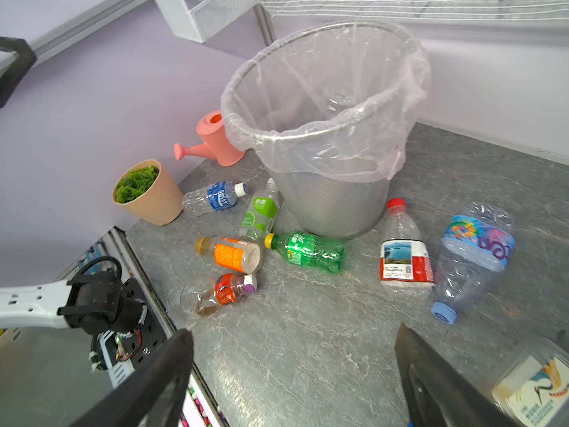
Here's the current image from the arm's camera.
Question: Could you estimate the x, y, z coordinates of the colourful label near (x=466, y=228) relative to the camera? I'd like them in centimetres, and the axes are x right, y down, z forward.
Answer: (28.5, 3.3, 38.9)

